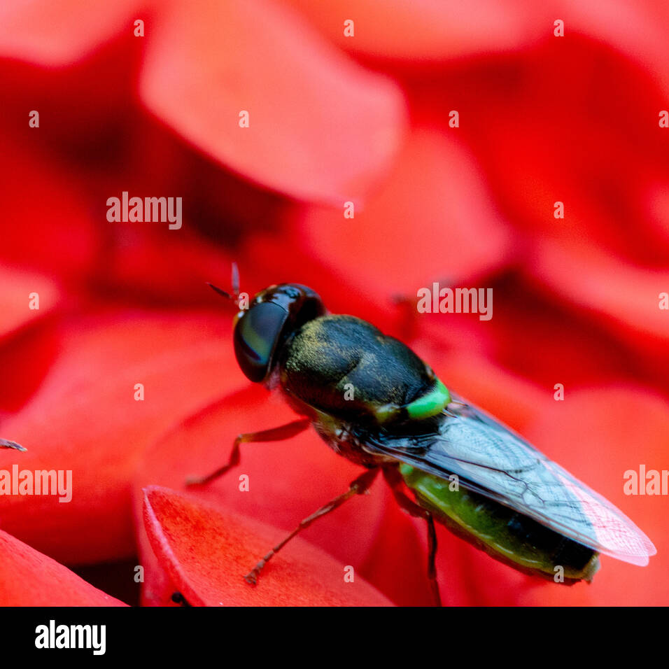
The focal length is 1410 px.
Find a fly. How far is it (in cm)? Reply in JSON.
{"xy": [419, 442], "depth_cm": 3.1}
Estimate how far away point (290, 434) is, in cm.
3.2
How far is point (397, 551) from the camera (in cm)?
3.1
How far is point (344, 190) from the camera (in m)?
0.032
